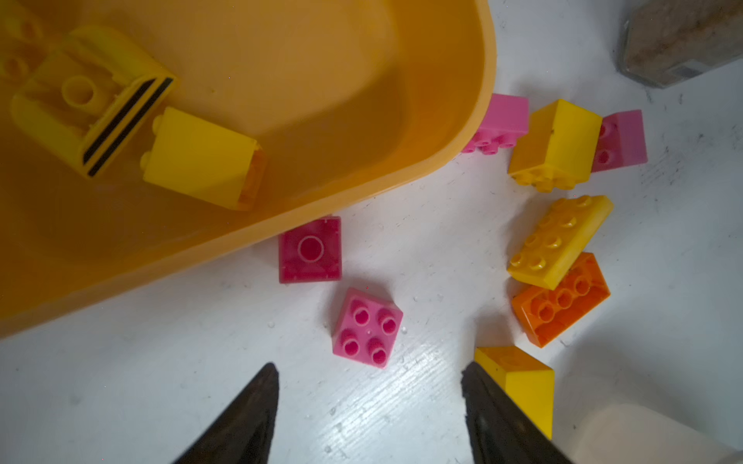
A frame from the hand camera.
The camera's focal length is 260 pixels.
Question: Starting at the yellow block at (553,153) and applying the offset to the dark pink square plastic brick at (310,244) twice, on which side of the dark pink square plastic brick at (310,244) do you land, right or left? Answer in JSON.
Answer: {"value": "left"}

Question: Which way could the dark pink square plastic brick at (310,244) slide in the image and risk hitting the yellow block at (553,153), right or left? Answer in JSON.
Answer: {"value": "right"}

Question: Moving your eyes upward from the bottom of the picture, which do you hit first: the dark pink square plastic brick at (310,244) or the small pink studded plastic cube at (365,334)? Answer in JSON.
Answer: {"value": "the small pink studded plastic cube"}

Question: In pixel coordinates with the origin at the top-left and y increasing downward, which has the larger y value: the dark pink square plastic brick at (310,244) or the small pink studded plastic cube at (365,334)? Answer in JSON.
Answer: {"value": "the small pink studded plastic cube"}

